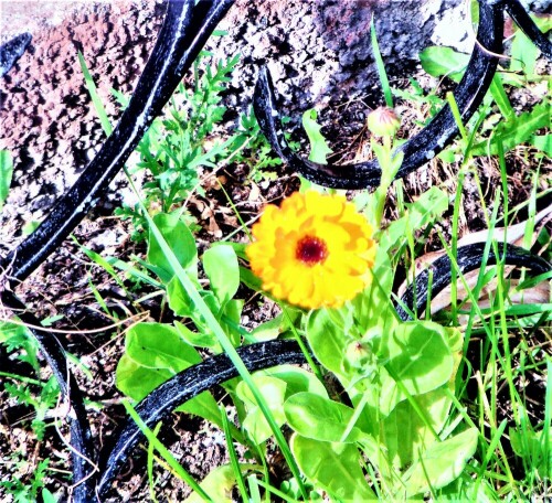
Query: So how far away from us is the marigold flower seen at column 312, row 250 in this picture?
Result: It's 46.1 cm away.
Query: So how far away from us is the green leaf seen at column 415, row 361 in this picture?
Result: It's 50.1 cm away.
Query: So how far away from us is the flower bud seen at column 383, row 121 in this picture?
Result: It's 49.3 cm away.
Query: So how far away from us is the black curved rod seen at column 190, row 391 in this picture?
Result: It's 46.9 cm away.
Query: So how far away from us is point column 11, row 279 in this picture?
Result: It's 45.7 cm away.
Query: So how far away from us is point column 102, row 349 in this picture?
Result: It's 61.5 cm away.
